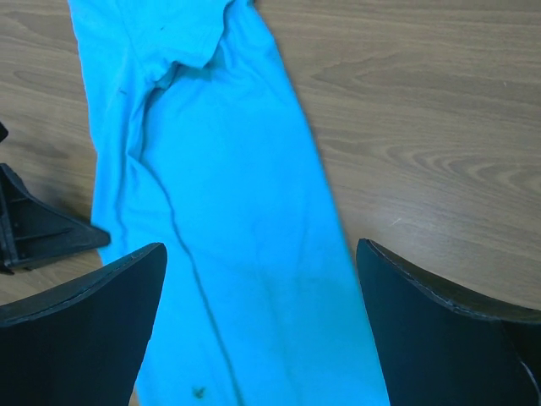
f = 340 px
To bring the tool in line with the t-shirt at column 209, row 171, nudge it left.
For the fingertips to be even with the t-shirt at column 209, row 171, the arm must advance 6.2 inches.
